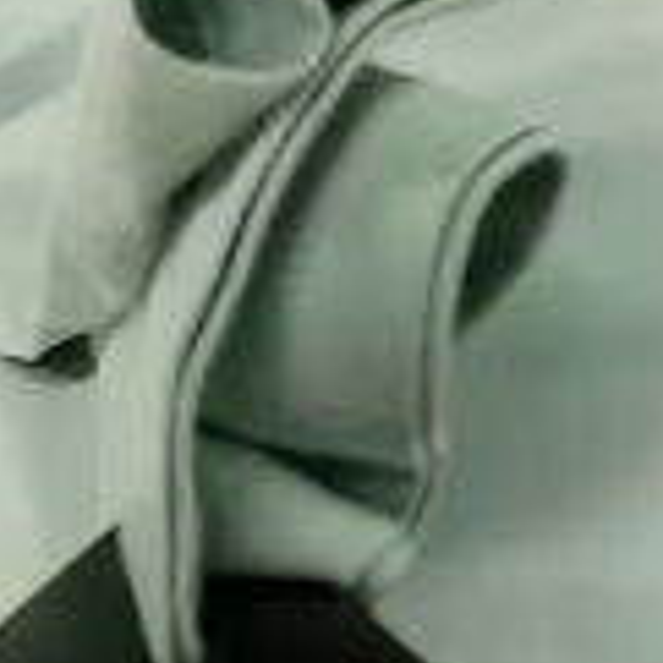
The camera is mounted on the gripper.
Q1. In this picture, how far from the camera is pixel [583, 342]?
A1. 8.8 inches.

Q2. Depth estimate for pixel [567, 41], please.
A2. 8.4 inches.

Q3. distance from camera to pixel [561, 589]?
A3. 9.2 inches.

Q4. What is the depth value of pixel [605, 556]?
A4. 9.0 inches.

Q5. What is the distance between the camera and pixel [643, 468]?
A5. 8.6 inches.

